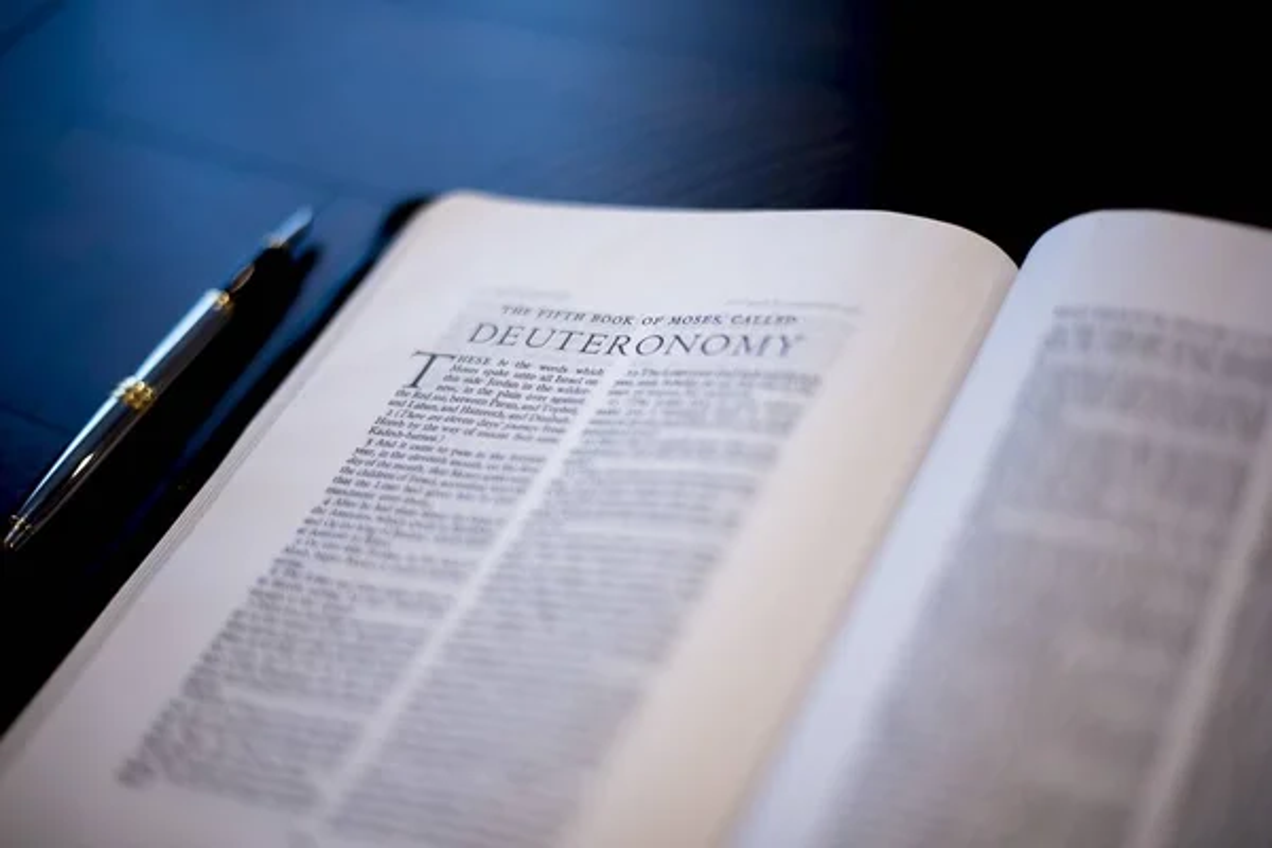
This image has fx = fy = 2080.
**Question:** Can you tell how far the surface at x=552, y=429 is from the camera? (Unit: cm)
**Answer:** 55.9 centimeters

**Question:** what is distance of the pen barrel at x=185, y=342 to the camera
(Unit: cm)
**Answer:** 59.6 centimeters

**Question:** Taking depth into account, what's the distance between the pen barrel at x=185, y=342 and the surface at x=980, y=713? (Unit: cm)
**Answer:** 25.3 centimeters

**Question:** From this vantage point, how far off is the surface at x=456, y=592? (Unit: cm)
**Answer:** 53.0 centimeters

